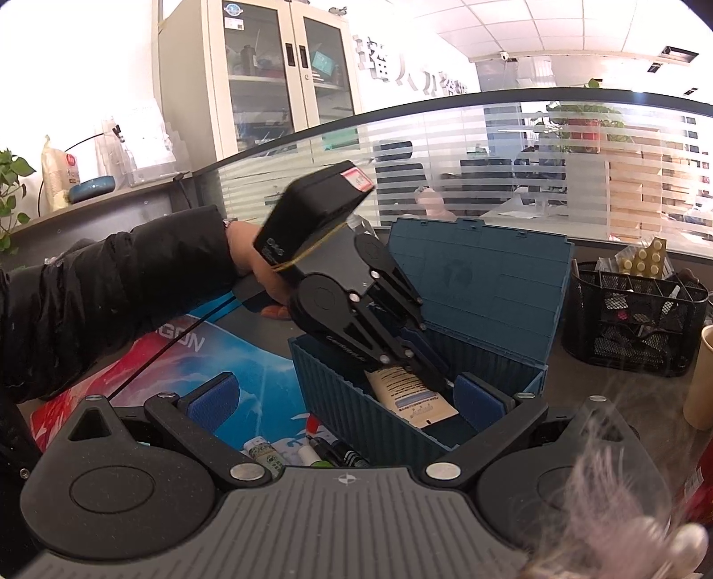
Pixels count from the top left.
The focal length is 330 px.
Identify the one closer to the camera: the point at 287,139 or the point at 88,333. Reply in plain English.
The point at 287,139 and the point at 88,333 differ in depth, and the closer of them is the point at 88,333.
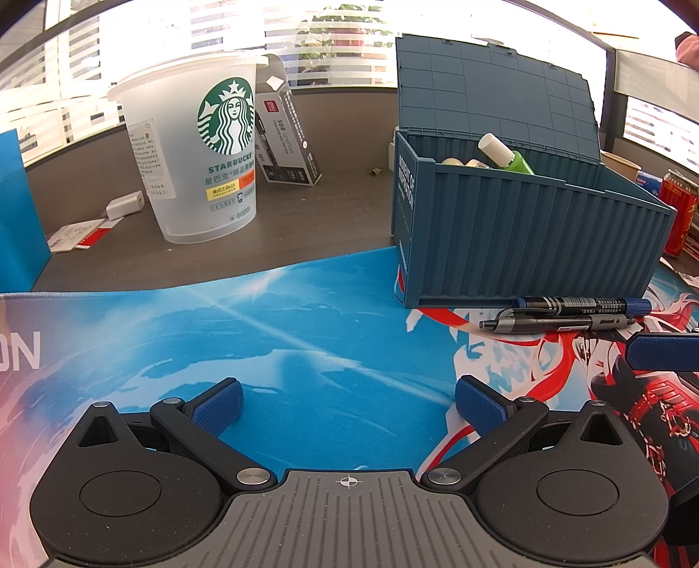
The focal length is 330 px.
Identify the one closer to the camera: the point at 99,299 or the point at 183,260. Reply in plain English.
The point at 99,299 and the point at 183,260 differ in depth, and the closer of them is the point at 99,299.
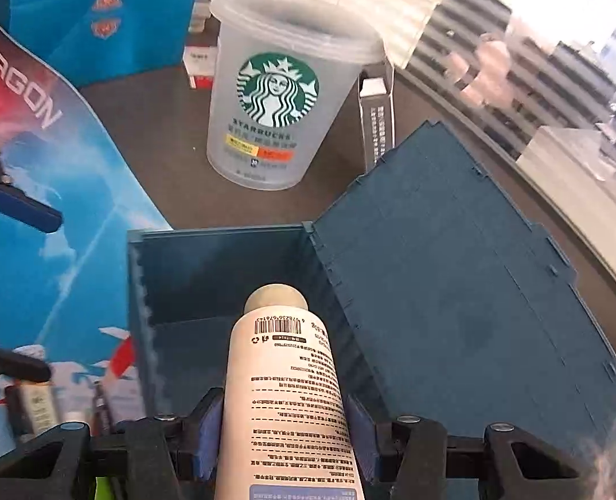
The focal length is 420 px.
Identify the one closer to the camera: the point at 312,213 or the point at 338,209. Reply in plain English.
The point at 312,213 and the point at 338,209 differ in depth, and the closer of them is the point at 338,209.
